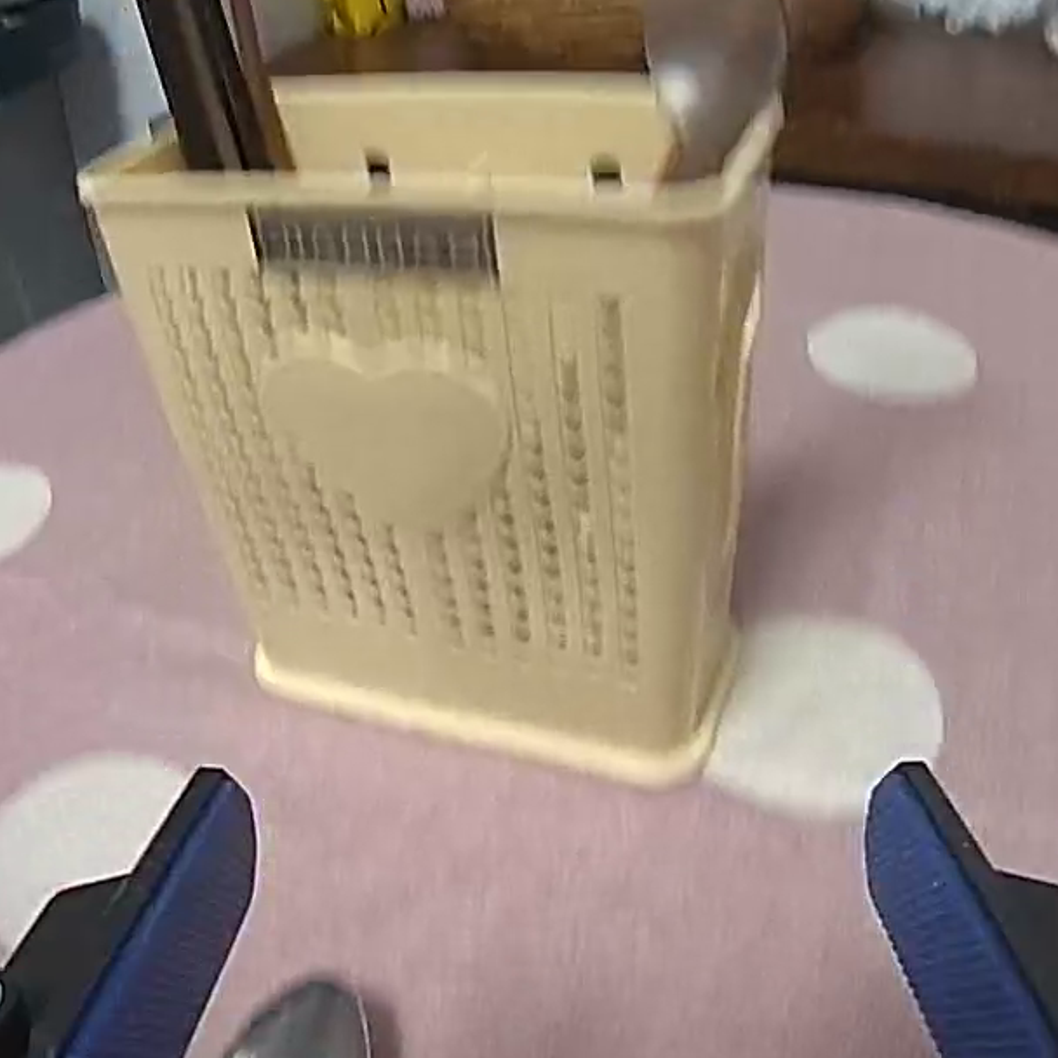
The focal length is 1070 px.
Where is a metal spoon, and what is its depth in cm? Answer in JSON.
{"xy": [716, 33], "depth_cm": 19.6}
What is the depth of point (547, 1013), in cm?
21.6
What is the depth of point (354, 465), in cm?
23.1
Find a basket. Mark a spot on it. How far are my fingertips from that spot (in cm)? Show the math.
Where the fingertips would meet: pixel (569, 798), depth ≈ 12.9 cm
Basket: pixel (455, 355), depth ≈ 20.4 cm
Ahead = object depth - fingertip depth = 20.4 - 12.9 = 7.5 cm
Right of the fingertips ≈ -2.1 cm
Down from the fingertips ≈ -6.5 cm
Straight-line distance = sqrt(ahead^2 + right^2 + down^2) = sqrt(7.5^2 + (-2.1)^2 + (-6.5)^2) = 10.1 cm
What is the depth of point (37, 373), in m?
0.476
